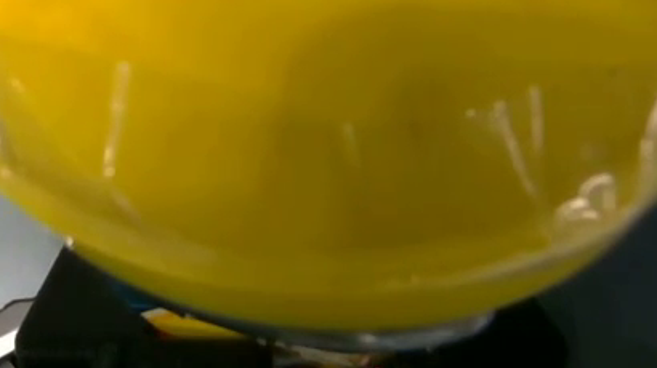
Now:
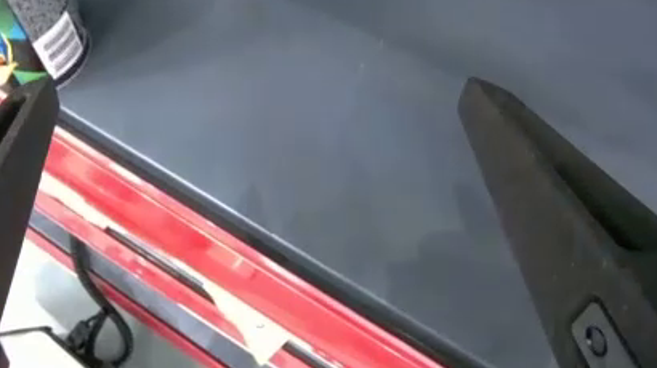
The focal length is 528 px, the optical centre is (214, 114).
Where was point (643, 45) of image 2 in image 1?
out of view
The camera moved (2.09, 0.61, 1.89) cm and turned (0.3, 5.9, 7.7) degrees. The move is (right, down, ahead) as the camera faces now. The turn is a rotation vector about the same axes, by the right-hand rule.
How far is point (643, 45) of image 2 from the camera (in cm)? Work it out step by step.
Match in image 1: out of view, so can't triangulate
Depth ≈ 29.0 cm
